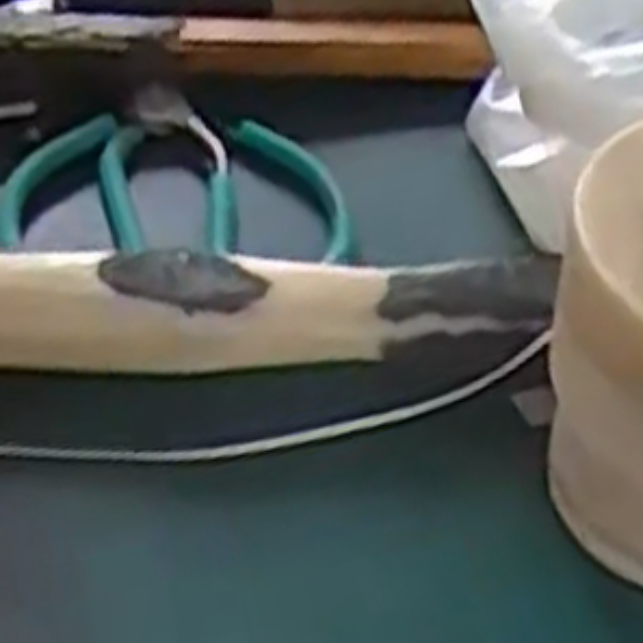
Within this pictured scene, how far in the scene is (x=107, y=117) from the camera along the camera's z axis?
0.576 meters

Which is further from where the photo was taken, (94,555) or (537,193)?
(537,193)

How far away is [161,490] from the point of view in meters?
0.477

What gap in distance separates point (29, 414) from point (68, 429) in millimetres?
13

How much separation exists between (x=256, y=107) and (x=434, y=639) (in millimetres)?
225

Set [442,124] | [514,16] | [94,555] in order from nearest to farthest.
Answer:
[94,555]
[514,16]
[442,124]

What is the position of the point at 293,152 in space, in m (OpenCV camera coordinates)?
(-0.010, -0.060, 0.579)

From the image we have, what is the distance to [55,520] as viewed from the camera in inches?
18.40

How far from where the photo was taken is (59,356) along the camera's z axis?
1.622ft

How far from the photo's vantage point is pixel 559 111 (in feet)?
1.803

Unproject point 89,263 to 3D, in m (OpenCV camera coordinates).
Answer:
(-0.071, -0.018, 0.491)

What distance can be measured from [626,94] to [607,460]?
137 millimetres

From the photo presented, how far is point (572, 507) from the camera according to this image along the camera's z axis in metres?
0.474

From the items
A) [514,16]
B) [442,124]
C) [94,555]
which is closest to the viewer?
[94,555]

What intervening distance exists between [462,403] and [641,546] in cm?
8.2

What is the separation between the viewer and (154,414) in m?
0.490

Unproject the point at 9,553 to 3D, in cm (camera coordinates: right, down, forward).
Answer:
(-9.2, 6.8, 46.2)

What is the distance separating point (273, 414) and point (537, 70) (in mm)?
153

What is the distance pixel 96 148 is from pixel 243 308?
111 mm

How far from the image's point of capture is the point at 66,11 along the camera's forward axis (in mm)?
588

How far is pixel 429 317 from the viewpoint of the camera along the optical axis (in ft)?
1.671

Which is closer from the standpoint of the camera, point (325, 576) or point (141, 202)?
point (325, 576)
